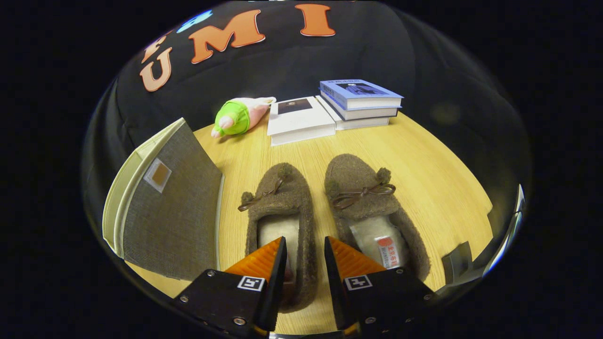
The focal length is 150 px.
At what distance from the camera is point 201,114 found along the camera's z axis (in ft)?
1.960

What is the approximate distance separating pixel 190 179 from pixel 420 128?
570mm

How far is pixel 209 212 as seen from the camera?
216 mm

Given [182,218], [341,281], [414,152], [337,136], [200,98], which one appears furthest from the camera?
[200,98]

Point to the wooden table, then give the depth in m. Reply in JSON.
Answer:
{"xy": [423, 178], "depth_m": 0.222}

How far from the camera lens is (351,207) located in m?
0.136

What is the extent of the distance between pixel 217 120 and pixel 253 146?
0.477 ft

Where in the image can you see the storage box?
(174, 216)

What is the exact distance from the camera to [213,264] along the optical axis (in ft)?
0.516

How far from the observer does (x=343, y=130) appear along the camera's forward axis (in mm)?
364

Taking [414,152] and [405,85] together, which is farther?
[405,85]

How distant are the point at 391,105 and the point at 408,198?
26.5 cm

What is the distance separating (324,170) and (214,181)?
0.703 ft

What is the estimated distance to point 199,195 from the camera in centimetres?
20.0

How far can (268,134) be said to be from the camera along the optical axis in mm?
337

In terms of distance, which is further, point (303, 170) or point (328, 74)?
point (328, 74)

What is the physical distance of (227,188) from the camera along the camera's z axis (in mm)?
290

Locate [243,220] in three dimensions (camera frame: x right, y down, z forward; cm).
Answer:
(-10.3, 8.4, 23.2)

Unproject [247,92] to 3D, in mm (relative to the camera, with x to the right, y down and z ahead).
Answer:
(-271, -442, 579)

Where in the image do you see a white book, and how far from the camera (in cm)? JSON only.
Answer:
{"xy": [299, 120], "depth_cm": 36.6}
